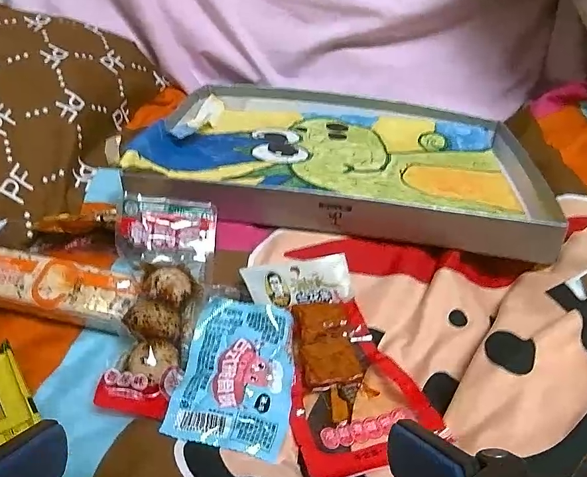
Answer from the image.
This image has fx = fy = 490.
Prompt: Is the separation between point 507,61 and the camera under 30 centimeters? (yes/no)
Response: no

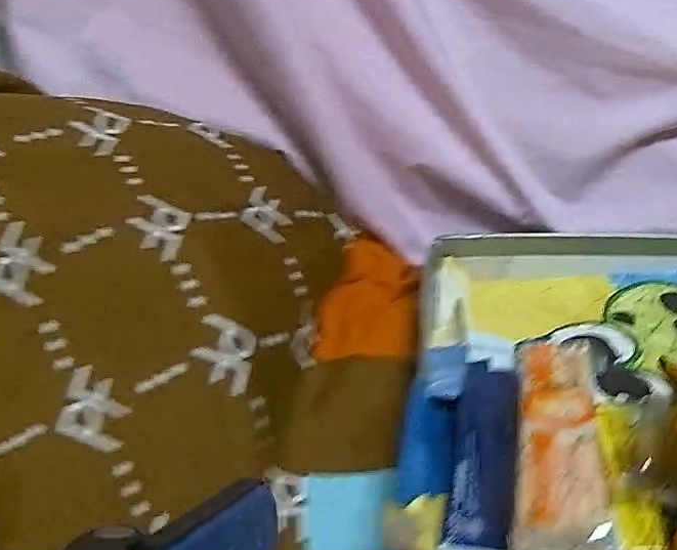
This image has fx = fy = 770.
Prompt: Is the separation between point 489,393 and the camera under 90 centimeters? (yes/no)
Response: yes

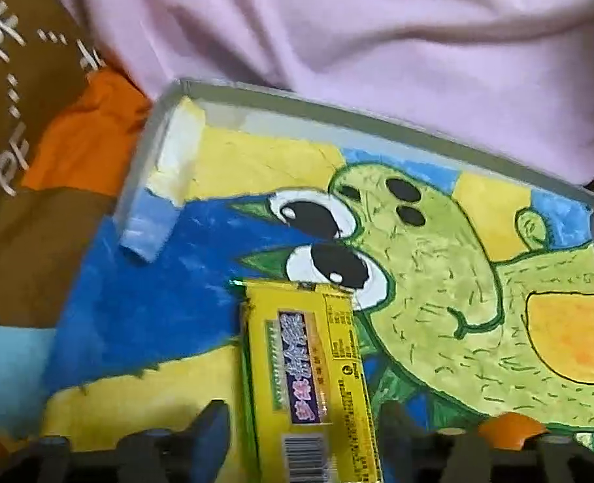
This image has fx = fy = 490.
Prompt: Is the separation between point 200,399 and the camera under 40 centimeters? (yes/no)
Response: yes

